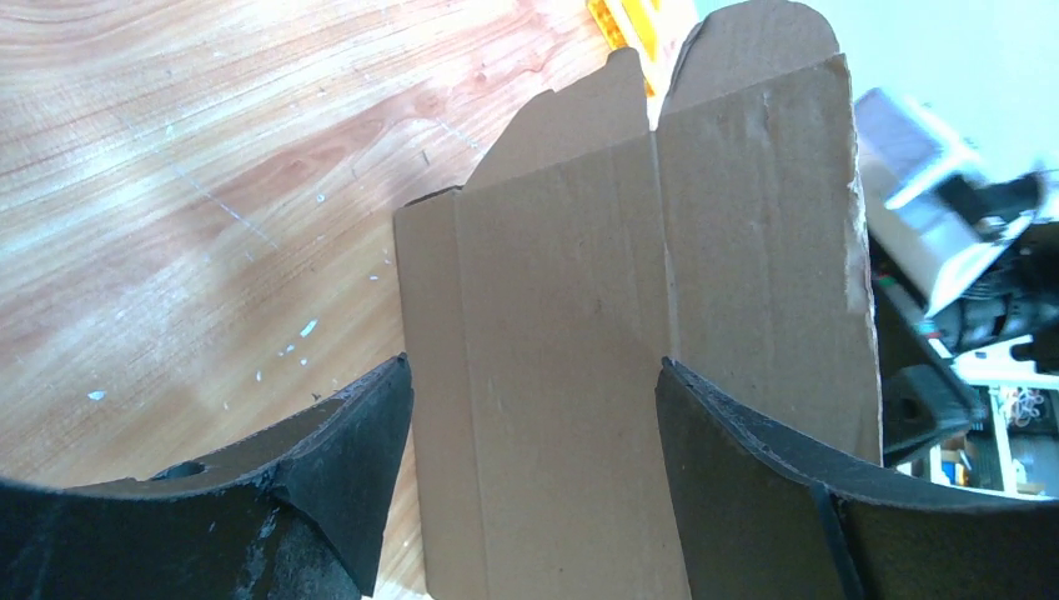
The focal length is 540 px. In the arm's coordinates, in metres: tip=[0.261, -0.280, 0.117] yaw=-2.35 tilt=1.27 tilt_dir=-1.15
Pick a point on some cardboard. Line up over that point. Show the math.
Cardboard: pixel (630, 246)
Where the gripper would land: (327, 381)
Error right in the image ≈ 0.016 m
Error up in the image ≈ 0.035 m
Image right, in the arm's axes = (cos(yaw), sin(yaw)) = (cos(-2.35), sin(-2.35)) = (-0.703, -0.711)
Image up, in the arm's axes = (-sin(yaw), cos(yaw)) = (0.711, -0.703)
Move = error right × image right + error up × image up = 0.016 × (-0.703, -0.711) + 0.035 × (0.711, -0.703) = (0.014, -0.036) m
Goal = tip + move = (0.261, -0.280) + (0.014, -0.036) = (0.275, -0.316) m
Length of the move = √(0.014² + (-0.036)²) = 0.039 m
Lined up before the move (within 0.02 m)? 0.039 ≥ 0.02, so no
